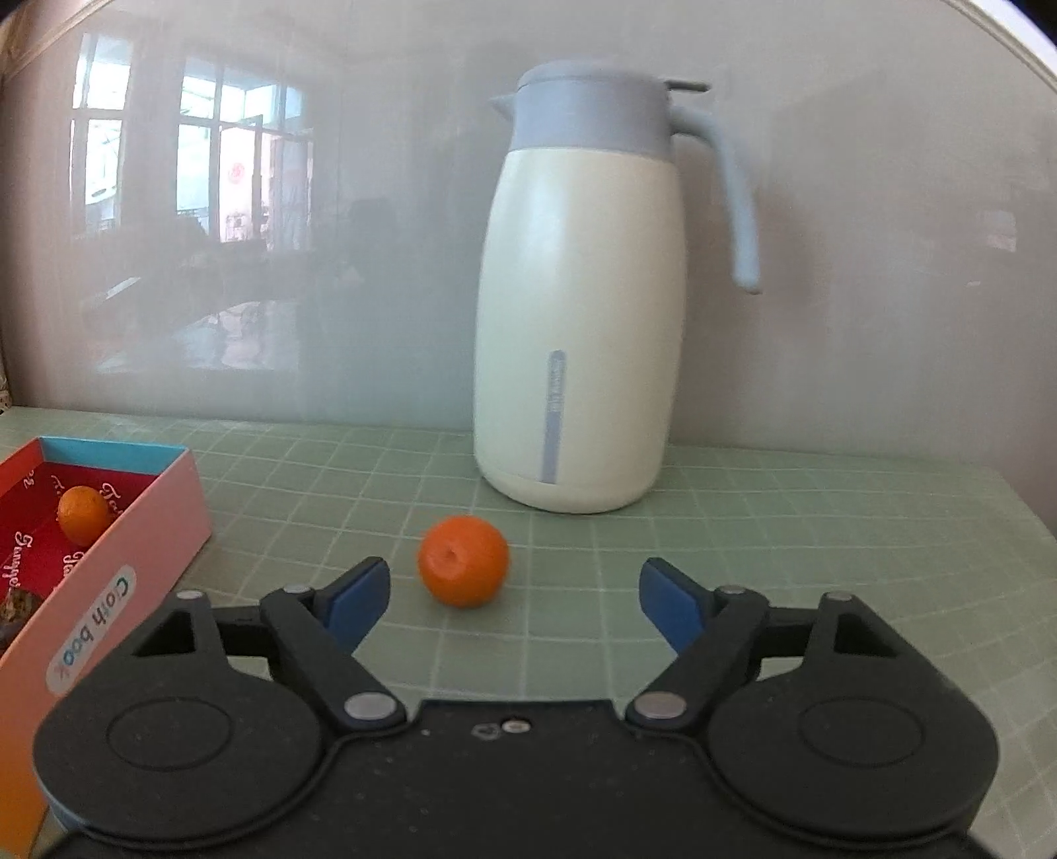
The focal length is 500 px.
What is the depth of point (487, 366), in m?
0.29
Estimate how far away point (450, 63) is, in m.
0.29
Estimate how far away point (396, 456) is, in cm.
35.5
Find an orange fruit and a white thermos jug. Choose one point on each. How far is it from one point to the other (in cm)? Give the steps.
Orange fruit: pixel (464, 556), depth ~ 20.9 cm
White thermos jug: pixel (581, 302), depth ~ 24.4 cm
Offset across the image ~ 13.3 cm
Depth offset = 24.4 - 20.9 = 3.5 cm
Distance = sqrt(offset across the image**2 + depth offset**2) = sqrt(13.3**2 + 3.5**2) = 13.8 cm
